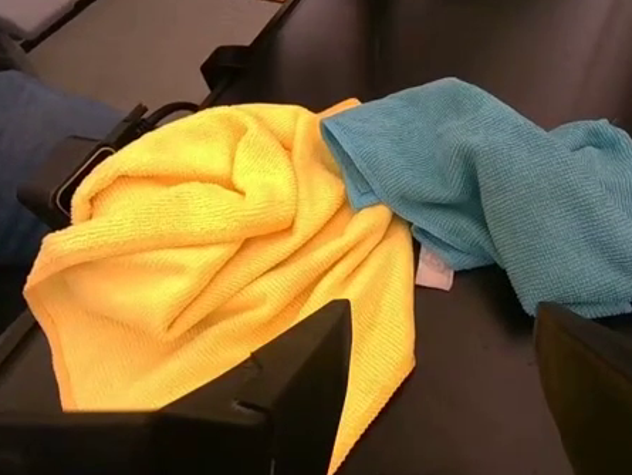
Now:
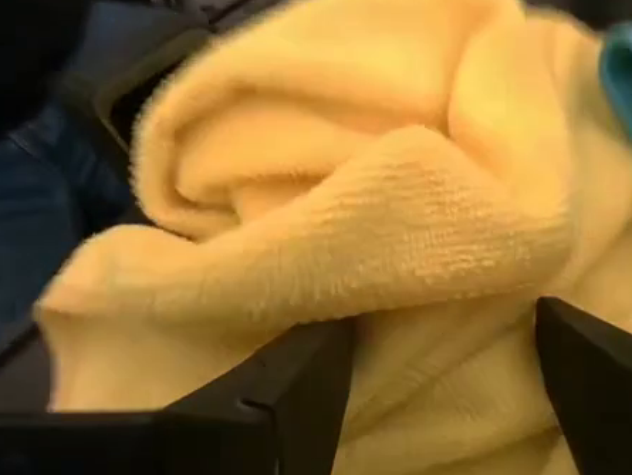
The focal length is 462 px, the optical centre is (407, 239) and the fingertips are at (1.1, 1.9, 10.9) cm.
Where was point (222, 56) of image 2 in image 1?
[113, 161]
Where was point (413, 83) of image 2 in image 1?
[210, 165]
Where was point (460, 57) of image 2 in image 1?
[235, 151]
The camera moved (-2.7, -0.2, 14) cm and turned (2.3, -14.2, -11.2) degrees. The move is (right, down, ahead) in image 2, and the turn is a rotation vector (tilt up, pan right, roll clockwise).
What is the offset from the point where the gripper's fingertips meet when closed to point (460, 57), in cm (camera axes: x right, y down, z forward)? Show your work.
In image 1: (235, 151)
Lens distortion: small
With the camera's turn undone = (235, 151) rotated by (-2.3, 14.2, 11.2) degrees = (374, 155)
Parallax in y = 155 - 57 = 98 px
Pixels from centre = 155 - 239 = -84 px
Depth = (focal length * move down - pixels from centre * move ahead) / parallax = (462 * (-0.2) - (-84) * 14) / 98 = (-92.4 - (-1176)) / 98 = 1083.6 / 98 = 11.1 cm
Right of the camera = (x - centre x) * depth / focal length = (460 - 407) * 11.1 / 462 = 1.3 cm
Down from the camera = (y - centre y) * depth / focal length = (57 - 239) * 11.1 / 462 = -4.4 cm
From the fingertips = (right, down, depth) - fingertips = (1.3, -4.4, 11.1) - (1.1, 1.9, 10.9) = (0.2, -6.3, 0.2) cm
Would the fingertips close on that exact spot? no
